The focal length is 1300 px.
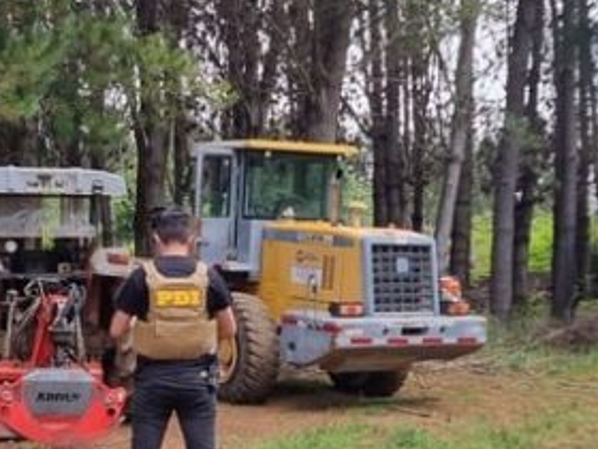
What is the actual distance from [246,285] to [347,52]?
560 centimetres

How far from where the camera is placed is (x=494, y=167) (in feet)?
77.0

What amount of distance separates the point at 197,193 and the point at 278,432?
148 inches

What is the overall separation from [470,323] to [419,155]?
12940mm

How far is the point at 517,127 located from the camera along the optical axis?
20838 mm

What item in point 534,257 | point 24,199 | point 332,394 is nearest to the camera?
point 24,199

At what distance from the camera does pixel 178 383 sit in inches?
238

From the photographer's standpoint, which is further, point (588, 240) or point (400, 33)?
point (588, 240)

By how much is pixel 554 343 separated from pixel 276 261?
288 inches

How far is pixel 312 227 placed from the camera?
42.5 feet

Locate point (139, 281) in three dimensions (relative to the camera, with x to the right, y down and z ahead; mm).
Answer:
(-760, 270, 6162)

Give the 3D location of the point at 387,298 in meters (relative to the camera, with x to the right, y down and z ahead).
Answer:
(0.82, 0.70, 12.43)

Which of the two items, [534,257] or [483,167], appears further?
[534,257]

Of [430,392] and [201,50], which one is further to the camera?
[201,50]

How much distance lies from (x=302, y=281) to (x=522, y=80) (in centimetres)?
1041

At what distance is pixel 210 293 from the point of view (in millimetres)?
6235

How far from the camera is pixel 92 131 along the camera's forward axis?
1198cm

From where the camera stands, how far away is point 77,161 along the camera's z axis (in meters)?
17.7

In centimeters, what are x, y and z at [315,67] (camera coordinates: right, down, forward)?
(20, -215, 1811)

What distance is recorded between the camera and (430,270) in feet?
41.9

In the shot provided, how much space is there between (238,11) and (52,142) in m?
4.85

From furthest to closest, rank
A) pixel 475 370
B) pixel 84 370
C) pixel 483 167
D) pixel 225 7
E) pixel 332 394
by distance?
pixel 483 167 > pixel 225 7 > pixel 475 370 > pixel 332 394 > pixel 84 370

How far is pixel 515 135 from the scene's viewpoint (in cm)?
2096
